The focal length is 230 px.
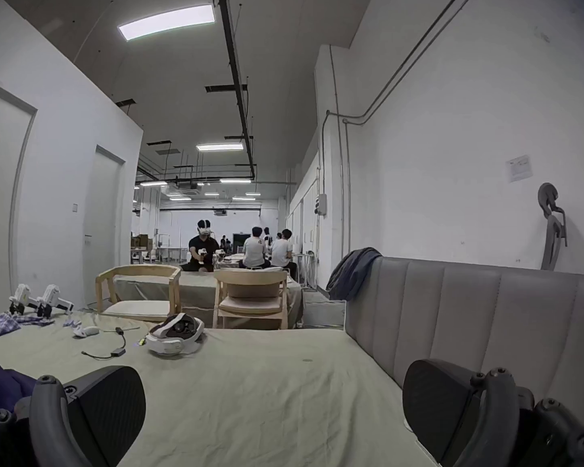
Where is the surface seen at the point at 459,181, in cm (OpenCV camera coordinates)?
(156.5, -51.3, 175.5)

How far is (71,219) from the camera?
1945 millimetres

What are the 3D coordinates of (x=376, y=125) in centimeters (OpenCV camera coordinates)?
(139.6, -177.3, 335.5)

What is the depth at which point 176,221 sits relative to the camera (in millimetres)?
6929

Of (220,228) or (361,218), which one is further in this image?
(220,228)

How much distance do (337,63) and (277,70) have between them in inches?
64.23

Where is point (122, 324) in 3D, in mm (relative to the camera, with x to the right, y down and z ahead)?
(-839, 443, 867)

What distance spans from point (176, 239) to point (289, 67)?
605.1cm

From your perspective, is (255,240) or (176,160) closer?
(255,240)

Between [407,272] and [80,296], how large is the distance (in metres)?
3.48

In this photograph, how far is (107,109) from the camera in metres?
2.35

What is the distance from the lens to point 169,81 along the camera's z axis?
4.66 m

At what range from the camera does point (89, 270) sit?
232.8 centimetres

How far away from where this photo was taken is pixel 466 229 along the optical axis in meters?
1.69

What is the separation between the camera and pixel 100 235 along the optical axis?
2628mm

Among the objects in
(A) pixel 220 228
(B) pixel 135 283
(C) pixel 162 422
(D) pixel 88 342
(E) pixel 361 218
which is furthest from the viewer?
(A) pixel 220 228

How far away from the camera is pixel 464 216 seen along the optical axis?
1.71 m

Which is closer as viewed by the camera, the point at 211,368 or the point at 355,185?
the point at 211,368

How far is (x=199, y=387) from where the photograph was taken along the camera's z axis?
0.51 meters

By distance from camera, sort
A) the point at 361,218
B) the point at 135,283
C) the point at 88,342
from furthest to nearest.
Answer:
the point at 361,218, the point at 135,283, the point at 88,342

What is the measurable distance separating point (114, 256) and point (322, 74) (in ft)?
17.91

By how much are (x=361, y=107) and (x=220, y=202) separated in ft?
17.57

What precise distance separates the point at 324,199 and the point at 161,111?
5.82 m
